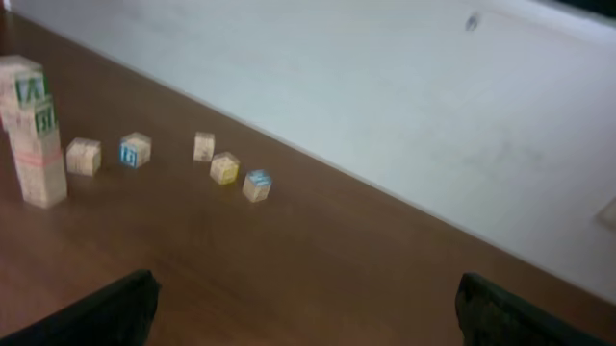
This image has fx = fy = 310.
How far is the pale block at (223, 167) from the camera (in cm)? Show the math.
True span: about 4.2 cm
Edge pixels: (211, 166), (237, 170)
Apparent span = sqrt((237 - 211)^2 + (170 - 166)^2) = 26 px
Depth = focal length * true span / apparent span = 310 * 4.2 / 26 = 50.1 cm
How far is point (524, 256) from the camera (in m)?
0.602
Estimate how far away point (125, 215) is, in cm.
38.8
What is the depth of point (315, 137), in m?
0.656
